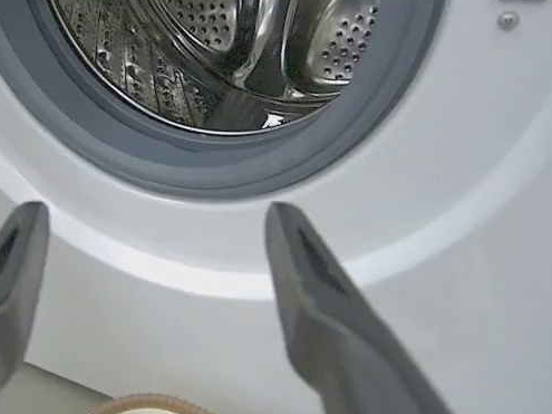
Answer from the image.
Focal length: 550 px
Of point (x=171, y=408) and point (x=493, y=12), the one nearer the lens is point (x=493, y=12).
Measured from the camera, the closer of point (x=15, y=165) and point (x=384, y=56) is point (x=384, y=56).
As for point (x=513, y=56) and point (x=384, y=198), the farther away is point (x=384, y=198).
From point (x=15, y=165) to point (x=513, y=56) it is 0.389 m.
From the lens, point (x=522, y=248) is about 0.340 m away.
